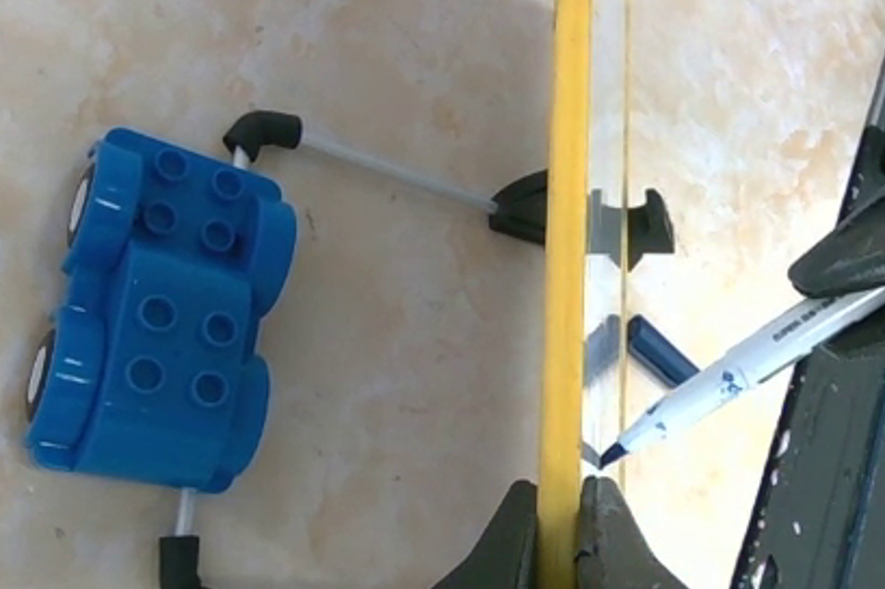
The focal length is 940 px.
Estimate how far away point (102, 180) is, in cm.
24.1
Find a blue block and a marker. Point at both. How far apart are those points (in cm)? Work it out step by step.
Blue block: pixel (146, 371), depth: about 23.4 cm
Marker: pixel (803, 328), depth: about 19.3 cm
Difference across the image: about 15.5 cm
Depth difference = 23.4 - 19.3 = 4.1 cm
Total distance = sqrt(difference across the image^2 + depth difference^2) = sqrt(15.5^2 + 4.1^2) = 16.0 cm
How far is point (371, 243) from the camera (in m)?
0.320
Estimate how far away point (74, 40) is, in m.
0.270
